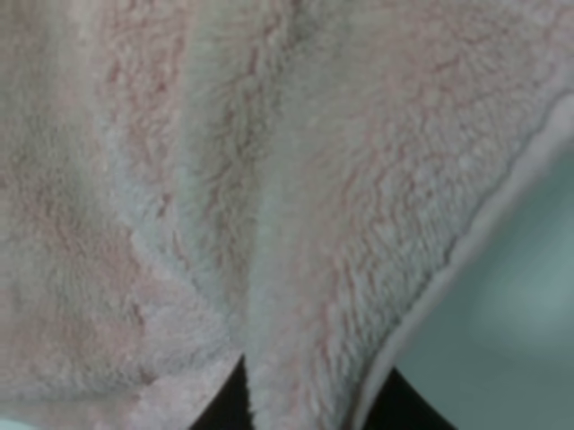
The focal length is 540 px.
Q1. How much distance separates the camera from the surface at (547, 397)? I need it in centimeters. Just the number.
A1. 19.2

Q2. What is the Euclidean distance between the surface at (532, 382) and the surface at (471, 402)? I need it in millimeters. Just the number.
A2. 22

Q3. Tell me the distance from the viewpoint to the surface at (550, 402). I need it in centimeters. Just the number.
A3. 19.2

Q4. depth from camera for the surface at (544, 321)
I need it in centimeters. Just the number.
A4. 18.4

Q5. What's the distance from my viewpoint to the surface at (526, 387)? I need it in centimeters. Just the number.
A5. 19.0

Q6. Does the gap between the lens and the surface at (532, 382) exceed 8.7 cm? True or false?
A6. True.

